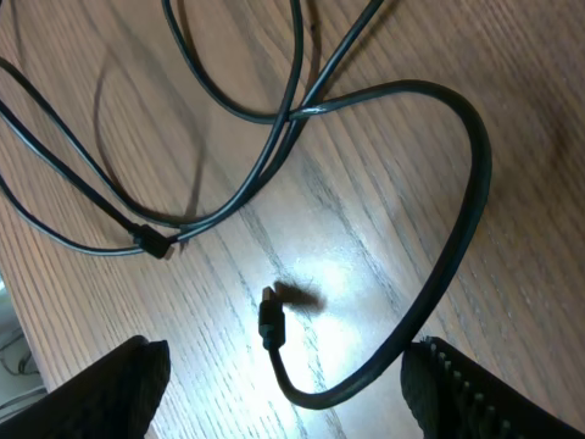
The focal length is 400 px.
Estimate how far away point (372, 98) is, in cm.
17.8
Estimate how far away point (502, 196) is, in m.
0.162
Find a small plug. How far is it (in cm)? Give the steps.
Pixel: (272, 310)
Opposite edges: (271, 289), (271, 348)
Apparent size = 348 - 289 = 59 px
Actual size ~ 3.0 cm
Depth = focal length * actual size / apparent size = 400 * 3.0 / 59 = 20.3 cm
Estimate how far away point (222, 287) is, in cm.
21.9
